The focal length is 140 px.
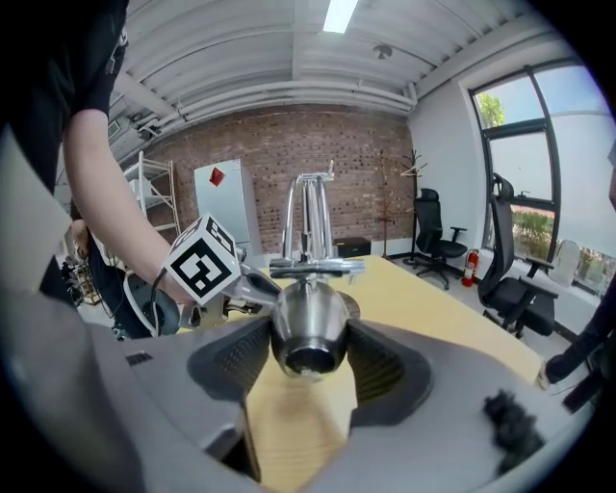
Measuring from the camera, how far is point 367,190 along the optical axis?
203.8 cm

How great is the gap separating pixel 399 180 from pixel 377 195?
52.2 centimetres

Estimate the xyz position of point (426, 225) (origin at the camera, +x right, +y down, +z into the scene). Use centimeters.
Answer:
(151.9, -27.6, 158.9)

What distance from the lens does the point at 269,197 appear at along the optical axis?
1922 mm

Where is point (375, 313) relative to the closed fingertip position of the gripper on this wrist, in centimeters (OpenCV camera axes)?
(14.6, 8.9, 17.3)

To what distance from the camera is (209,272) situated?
14.1cm

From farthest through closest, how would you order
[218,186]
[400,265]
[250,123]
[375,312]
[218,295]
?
[400,265]
[250,123]
[218,186]
[375,312]
[218,295]

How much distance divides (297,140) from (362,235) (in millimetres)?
1708

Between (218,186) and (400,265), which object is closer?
(218,186)

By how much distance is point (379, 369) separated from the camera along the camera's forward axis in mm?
69

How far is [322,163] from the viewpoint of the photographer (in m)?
1.875

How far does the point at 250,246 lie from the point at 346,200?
1.473 meters

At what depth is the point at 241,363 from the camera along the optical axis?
7.2 centimetres

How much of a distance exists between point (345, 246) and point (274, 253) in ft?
3.426

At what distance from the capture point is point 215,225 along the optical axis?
16.9 centimetres

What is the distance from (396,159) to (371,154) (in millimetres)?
476

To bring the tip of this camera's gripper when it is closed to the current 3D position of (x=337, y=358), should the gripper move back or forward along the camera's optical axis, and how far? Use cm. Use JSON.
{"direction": "back", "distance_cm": 3.1}

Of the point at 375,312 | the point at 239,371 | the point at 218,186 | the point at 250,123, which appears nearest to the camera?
the point at 239,371

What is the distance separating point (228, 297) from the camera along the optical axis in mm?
176

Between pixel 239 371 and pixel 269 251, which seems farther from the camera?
pixel 269 251

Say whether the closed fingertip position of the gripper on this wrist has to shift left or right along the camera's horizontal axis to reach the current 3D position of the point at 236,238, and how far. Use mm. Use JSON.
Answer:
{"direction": "left", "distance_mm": 768}

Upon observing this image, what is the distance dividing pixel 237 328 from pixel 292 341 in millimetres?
35

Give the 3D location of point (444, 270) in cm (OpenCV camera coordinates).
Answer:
(181.1, 31.5, 154.3)

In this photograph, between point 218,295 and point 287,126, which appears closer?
point 218,295

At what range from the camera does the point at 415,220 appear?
1.940 metres

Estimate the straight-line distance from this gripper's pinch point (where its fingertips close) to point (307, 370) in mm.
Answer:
40

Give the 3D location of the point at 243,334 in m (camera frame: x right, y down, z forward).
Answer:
(-0.041, 0.054, 0.076)
